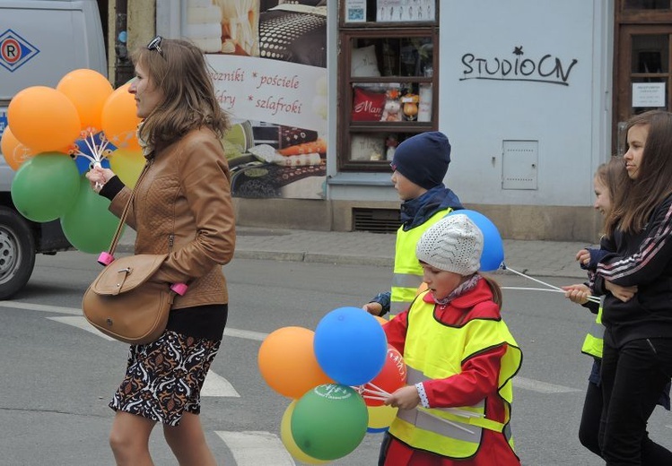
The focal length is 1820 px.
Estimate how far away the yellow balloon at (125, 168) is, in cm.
747.9
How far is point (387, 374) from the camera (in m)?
5.823
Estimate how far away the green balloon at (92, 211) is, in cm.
737.8
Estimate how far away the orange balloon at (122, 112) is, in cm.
736.6
